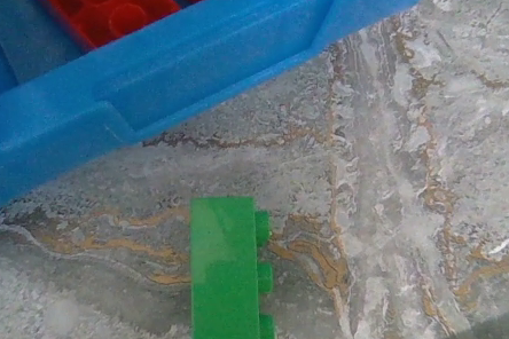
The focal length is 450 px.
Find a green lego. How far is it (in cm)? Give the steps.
Pixel: (230, 331)
Opposite edges: (192, 281), (272, 279)
Size in pixels = √((272 - 192)² + (281 - 279)²) = 80 px
Real size ≈ 2.4 cm
Distance = focal length · real size / size in pixels = 450 · 2.4 / 80 = 13.5 cm
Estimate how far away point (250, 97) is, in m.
0.174
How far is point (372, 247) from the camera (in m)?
0.163
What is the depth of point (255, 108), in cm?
17.3
